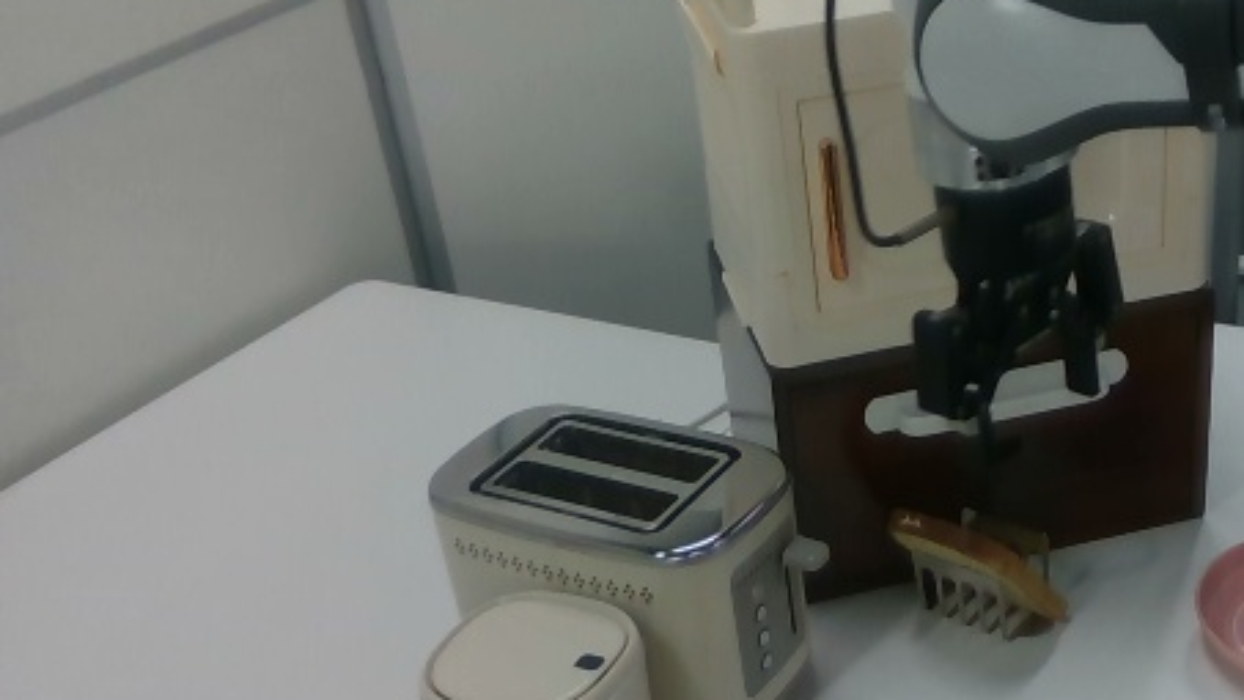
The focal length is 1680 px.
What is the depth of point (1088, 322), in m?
0.98
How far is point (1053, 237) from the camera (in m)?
0.90
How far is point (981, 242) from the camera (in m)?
0.90
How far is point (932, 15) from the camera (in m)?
0.72
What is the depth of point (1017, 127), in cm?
72.9
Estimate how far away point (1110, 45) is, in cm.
68.8
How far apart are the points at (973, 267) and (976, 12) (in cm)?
21.6
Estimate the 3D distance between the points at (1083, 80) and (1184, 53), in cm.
4.6
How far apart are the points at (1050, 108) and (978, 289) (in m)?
0.20
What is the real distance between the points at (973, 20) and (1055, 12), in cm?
3.6
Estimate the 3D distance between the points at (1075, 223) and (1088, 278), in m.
0.09
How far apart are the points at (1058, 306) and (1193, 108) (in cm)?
27.4
